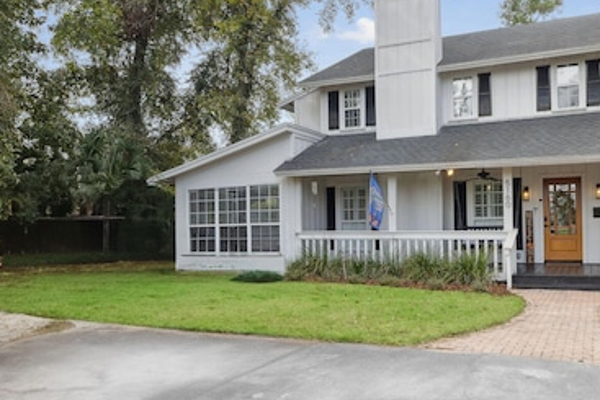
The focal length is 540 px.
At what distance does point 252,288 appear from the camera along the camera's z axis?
477 inches

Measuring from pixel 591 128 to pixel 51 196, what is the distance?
17.2 meters

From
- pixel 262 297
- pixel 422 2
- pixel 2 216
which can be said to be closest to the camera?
pixel 262 297

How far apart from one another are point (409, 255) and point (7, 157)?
9.57 meters

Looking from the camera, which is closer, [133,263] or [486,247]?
[486,247]

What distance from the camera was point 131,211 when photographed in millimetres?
22300

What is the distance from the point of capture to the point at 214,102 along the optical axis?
21.2 meters

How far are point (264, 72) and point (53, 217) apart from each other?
392 inches

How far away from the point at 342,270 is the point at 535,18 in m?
21.1

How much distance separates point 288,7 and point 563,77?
13093 mm

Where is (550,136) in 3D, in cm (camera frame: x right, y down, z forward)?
(594, -152, 1235)

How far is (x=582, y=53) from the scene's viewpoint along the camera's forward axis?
13.2m

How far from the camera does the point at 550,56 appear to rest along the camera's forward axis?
44.4 feet

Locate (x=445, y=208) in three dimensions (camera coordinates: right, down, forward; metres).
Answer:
(3.97, 0.23, 14.41)

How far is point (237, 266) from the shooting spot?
15.7 meters

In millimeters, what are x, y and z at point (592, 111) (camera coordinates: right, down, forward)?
(7487, -2274, 13183)

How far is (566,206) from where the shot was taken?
42.9 feet

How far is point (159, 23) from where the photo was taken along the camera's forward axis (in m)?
21.6

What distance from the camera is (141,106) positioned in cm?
2190

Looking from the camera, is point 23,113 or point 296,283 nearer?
point 296,283

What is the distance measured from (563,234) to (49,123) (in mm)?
16726

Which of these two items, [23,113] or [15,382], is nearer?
[15,382]

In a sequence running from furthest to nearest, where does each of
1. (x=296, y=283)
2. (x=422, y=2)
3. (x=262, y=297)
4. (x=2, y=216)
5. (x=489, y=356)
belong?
(x=2, y=216), (x=422, y=2), (x=296, y=283), (x=262, y=297), (x=489, y=356)
